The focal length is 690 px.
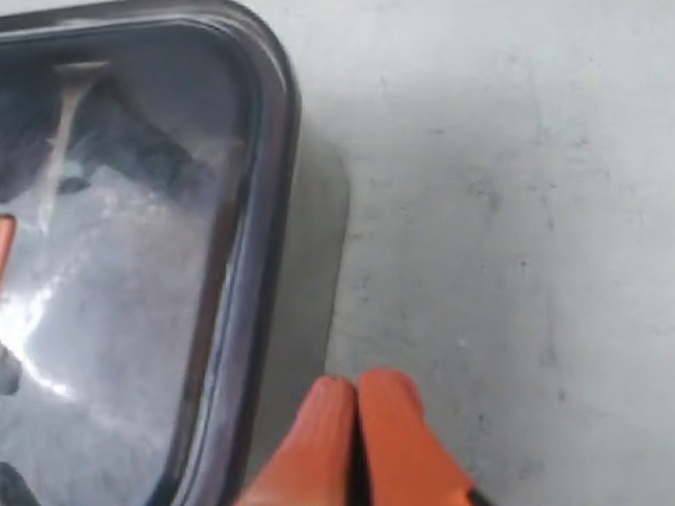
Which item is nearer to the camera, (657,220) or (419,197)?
(657,220)

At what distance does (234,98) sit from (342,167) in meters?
0.074

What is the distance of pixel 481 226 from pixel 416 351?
0.042 m

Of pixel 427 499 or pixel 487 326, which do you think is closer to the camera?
pixel 427 499

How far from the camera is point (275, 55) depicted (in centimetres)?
15.6

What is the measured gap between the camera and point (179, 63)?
0.536 ft

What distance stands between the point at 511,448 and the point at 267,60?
12.0 cm

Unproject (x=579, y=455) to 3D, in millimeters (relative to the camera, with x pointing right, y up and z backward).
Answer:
(64, -53, -181)

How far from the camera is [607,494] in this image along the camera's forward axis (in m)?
0.176

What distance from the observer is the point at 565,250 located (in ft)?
0.632

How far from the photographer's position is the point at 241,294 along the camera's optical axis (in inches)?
5.67

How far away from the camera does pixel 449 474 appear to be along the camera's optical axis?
84 millimetres

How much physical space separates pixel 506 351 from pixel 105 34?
0.445 ft

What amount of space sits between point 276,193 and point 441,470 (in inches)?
3.12

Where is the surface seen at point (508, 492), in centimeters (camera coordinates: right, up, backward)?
(4.6, -6.4, -18.6)

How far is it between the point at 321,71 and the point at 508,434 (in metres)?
0.133

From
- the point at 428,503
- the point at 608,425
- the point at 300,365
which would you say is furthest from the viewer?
the point at 300,365

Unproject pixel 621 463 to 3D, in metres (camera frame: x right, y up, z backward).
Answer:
(0.073, -0.054, -0.177)

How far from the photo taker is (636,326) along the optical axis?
18.2cm

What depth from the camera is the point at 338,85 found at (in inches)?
9.18

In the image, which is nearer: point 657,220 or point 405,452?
point 405,452

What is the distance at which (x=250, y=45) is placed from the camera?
157mm

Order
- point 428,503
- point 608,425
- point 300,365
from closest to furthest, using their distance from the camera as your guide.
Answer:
1. point 428,503
2. point 608,425
3. point 300,365
